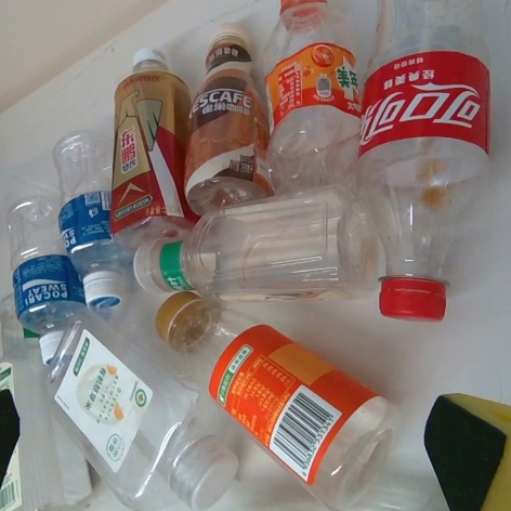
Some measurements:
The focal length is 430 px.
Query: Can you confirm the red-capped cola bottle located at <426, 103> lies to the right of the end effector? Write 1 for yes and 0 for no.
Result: 1
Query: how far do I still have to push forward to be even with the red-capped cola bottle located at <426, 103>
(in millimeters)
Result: 142
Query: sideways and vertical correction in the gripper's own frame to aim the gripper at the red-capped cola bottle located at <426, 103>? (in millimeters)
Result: right: 96; up: 49
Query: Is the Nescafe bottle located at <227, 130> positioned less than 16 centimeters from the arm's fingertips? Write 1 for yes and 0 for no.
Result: 0
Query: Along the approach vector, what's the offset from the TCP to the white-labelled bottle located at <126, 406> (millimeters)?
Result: 135
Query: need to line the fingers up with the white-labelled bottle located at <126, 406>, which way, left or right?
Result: left
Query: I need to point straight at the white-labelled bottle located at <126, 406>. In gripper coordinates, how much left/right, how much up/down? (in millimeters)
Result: left: 61; down: 138
